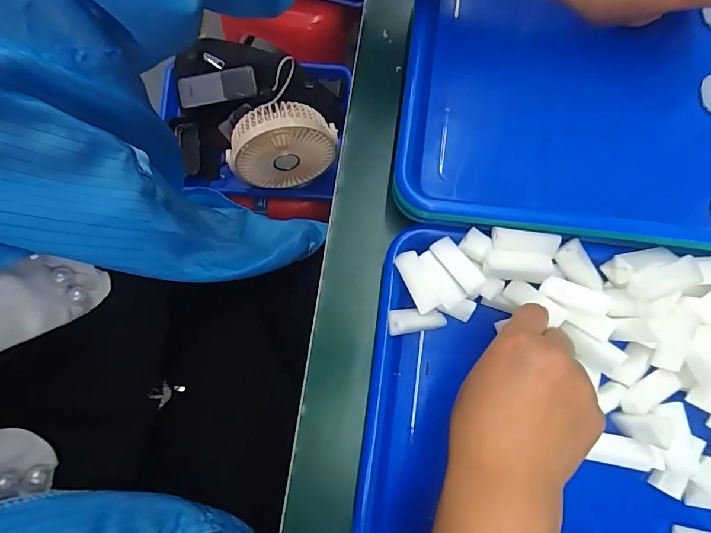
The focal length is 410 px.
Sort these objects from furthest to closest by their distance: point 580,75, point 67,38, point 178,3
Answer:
point 580,75
point 178,3
point 67,38

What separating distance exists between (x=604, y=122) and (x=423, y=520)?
1.274 ft

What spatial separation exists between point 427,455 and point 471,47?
0.375 metres

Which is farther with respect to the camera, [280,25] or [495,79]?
[280,25]

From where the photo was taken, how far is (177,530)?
0.853 feet

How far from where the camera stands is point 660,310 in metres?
0.288

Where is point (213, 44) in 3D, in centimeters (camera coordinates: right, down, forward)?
(-24.6, -38.3, 71.5)

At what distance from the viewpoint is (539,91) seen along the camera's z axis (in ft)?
1.353

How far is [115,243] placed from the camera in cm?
21.9

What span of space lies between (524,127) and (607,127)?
7.6 centimetres

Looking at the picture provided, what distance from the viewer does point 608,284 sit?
1.046 ft

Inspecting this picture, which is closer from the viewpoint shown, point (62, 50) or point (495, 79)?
point (62, 50)

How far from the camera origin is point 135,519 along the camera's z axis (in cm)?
22.9

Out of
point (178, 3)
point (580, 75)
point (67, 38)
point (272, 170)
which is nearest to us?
point (67, 38)

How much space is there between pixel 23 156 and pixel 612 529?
452 millimetres

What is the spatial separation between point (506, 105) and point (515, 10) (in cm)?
9.1

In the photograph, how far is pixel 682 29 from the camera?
348 millimetres

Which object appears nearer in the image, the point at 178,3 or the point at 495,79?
the point at 178,3

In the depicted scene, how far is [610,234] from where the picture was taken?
0.298 metres

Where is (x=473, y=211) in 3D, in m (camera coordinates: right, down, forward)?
(0.084, -0.040, 0.297)

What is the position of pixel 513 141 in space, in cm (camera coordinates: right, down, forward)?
(17.3, -13.6, 45.2)

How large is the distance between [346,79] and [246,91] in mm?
175

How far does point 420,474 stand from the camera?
1.013 ft
